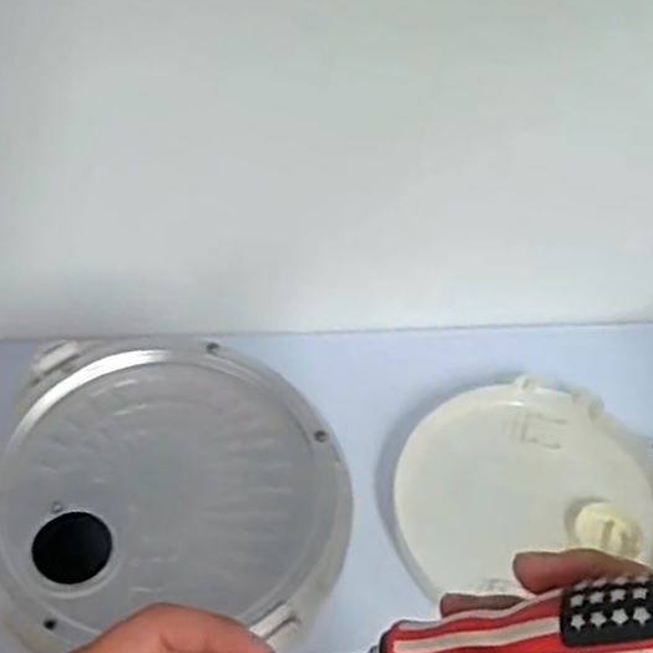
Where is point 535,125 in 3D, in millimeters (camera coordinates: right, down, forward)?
(175, -169, 824)

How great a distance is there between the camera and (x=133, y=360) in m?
0.539

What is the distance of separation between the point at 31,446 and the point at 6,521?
0.046 metres

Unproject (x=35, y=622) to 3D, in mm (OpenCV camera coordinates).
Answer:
(-141, 143, 442)

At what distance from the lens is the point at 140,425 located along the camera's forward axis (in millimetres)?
522

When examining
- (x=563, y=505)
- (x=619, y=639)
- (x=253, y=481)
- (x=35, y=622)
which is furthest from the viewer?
(x=563, y=505)

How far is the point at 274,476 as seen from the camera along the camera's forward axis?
19.73 inches

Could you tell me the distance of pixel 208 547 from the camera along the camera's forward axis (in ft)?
1.570

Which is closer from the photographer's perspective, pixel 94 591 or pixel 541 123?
pixel 94 591

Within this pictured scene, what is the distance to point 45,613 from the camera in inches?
17.35

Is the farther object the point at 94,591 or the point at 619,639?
the point at 94,591

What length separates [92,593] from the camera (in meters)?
0.457

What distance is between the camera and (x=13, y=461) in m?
0.493

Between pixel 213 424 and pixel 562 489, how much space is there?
32.4 cm

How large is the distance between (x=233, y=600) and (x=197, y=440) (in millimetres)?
98

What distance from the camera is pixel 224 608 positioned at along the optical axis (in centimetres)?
45.3

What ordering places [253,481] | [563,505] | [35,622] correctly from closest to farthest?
[35,622] → [253,481] → [563,505]

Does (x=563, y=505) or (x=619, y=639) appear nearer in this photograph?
(x=619, y=639)

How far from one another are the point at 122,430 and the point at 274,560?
117 millimetres

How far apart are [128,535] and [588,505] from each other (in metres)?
0.376

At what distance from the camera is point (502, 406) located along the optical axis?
29.73 inches

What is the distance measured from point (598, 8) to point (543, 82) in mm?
69

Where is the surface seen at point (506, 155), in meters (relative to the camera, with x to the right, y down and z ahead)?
(0.155, -0.147, 0.842)
